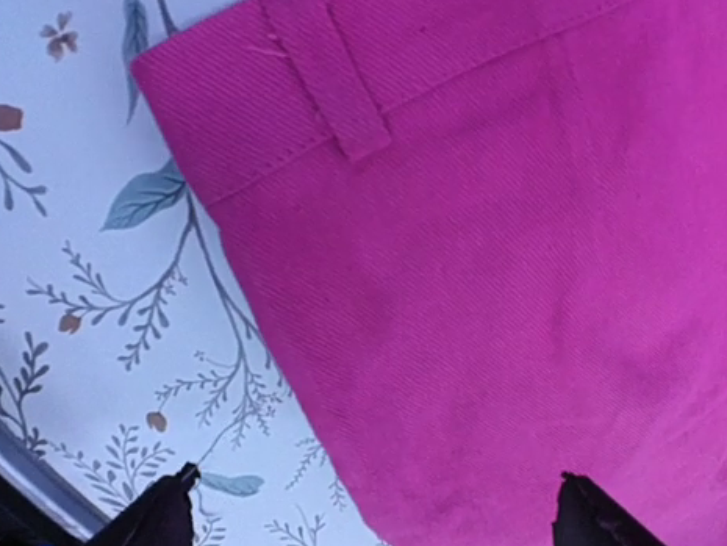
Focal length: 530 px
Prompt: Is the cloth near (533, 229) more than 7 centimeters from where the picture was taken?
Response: yes

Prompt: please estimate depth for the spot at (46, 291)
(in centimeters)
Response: Looks like 13.4 centimeters.

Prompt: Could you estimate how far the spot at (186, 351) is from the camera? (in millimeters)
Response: I'd estimate 152 millimeters.

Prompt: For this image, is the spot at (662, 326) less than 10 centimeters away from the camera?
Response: no

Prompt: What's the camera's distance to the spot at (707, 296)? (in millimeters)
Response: About 181 millimeters.

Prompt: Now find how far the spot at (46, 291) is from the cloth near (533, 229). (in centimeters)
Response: That's roughly 14.3 centimeters.

